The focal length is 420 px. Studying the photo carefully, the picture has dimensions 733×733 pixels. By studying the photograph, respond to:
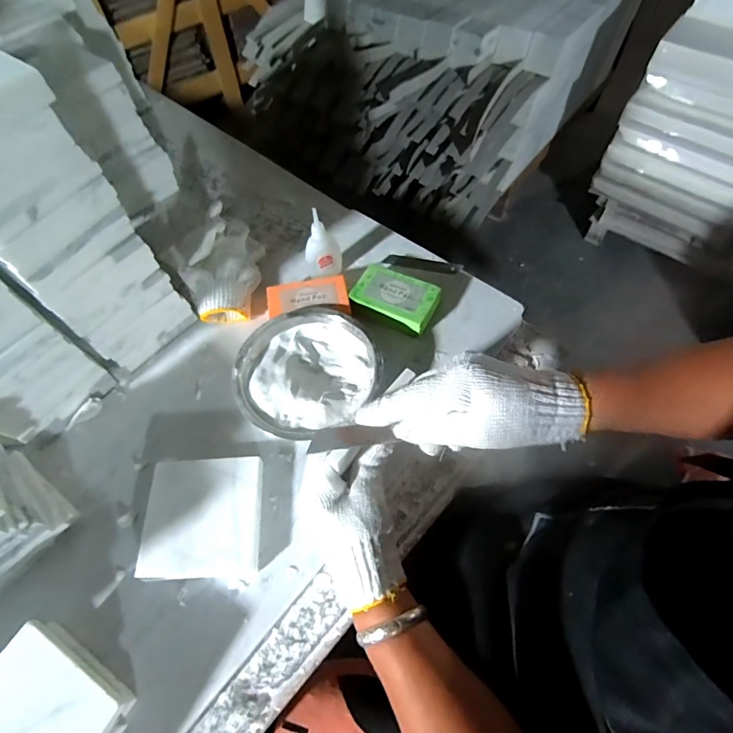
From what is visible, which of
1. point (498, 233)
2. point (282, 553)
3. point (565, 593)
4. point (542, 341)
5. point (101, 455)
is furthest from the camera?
point (498, 233)

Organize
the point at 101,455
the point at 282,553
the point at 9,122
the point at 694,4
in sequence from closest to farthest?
the point at 9,122 → the point at 282,553 → the point at 101,455 → the point at 694,4

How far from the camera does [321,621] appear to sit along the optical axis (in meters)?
0.37

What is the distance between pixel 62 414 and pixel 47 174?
24.7 cm

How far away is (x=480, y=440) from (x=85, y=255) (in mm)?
360

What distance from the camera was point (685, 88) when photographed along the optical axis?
3.824 ft

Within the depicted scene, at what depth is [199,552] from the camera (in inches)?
14.31

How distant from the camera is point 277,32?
61.04 inches

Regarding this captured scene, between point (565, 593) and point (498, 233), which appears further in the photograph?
point (498, 233)

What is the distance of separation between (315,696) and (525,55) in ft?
5.54

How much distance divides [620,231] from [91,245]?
167.4 cm

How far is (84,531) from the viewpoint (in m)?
0.39

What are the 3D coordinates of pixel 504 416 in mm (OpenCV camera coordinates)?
(95, 34, 288)

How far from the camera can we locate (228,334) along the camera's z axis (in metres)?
0.50

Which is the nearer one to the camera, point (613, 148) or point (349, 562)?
point (349, 562)

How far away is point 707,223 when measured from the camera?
129.7 cm

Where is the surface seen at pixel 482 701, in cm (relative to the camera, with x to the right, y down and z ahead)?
(7.8, 22.4, 28.0)

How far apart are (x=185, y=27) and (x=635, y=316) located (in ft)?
7.28

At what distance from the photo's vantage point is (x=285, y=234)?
1.936ft

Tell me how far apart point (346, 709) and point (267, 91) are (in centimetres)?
203.5

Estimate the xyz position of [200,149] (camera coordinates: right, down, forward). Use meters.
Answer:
(-0.277, -0.363, 0.702)

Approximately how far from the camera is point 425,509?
409 millimetres

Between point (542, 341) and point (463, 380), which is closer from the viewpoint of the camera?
point (463, 380)
